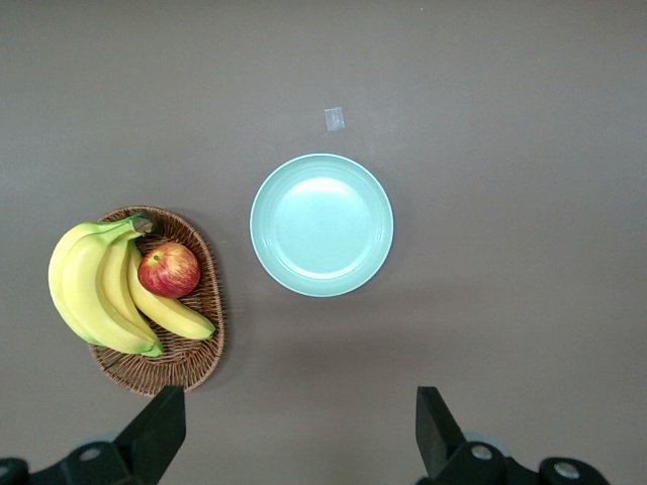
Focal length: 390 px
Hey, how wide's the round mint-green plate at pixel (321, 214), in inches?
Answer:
Looks like 7.8 inches.
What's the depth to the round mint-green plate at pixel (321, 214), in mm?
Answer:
The camera is 559 millimetres from the round mint-green plate at pixel (321, 214).
